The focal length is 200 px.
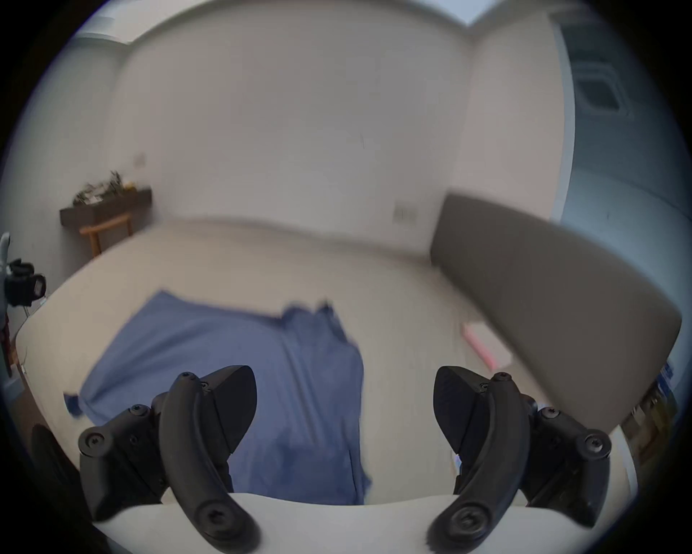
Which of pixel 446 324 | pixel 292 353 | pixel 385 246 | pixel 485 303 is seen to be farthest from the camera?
pixel 385 246

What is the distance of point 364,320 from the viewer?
2.140 feet

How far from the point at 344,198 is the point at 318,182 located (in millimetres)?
198

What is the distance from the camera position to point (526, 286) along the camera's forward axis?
0.594 m

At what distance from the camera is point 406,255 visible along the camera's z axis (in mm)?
1328

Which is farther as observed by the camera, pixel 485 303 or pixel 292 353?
pixel 485 303

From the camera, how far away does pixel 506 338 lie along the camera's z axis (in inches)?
25.74

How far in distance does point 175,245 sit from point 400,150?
144.7 cm

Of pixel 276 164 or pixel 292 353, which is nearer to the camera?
pixel 292 353

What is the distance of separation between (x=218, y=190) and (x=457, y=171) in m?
1.677

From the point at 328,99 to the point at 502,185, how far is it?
3.722 feet

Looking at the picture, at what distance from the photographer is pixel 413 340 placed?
1.990ft

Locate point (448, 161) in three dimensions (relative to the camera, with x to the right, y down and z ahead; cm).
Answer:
(72.2, -81.4, 117.3)

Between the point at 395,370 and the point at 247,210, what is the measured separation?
131.3 centimetres

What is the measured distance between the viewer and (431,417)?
372 mm

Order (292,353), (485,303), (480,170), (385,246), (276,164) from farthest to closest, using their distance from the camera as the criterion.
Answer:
(385,246) > (276,164) > (480,170) > (485,303) > (292,353)

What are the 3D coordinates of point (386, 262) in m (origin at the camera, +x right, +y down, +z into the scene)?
(0.228, -0.087, 1.144)

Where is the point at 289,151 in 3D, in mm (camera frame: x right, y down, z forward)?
(-355, -791, 1103)

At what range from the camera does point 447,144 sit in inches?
43.91

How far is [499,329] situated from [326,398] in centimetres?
77.5

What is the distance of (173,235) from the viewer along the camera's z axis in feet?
3.007

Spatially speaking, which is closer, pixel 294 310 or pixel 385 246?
pixel 294 310

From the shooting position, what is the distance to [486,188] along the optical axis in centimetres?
92.2
